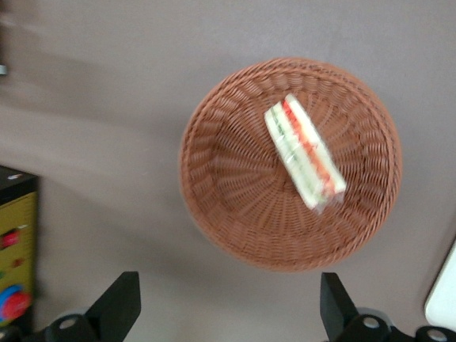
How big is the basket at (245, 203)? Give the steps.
Real size ≈ 28.8 cm
Edge pixels: (180, 164), (400, 164)
Size in pixels = 400 − 180 = 220 px
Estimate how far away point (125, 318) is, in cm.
13.2
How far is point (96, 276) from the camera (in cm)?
54.8
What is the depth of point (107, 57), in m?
0.44
